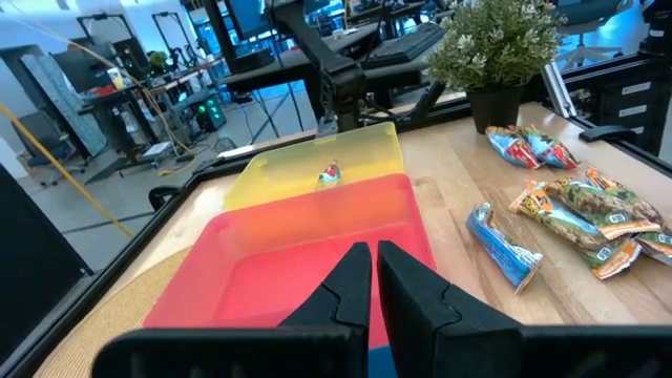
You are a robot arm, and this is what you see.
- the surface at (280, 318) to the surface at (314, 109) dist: 89.7 cm
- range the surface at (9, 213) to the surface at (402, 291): 277.4 cm
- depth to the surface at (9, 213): 201.5 cm
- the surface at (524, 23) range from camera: 47.9 cm
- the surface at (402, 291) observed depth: 7.6 cm
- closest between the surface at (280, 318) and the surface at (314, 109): the surface at (280, 318)
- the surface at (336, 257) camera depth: 41.4 cm
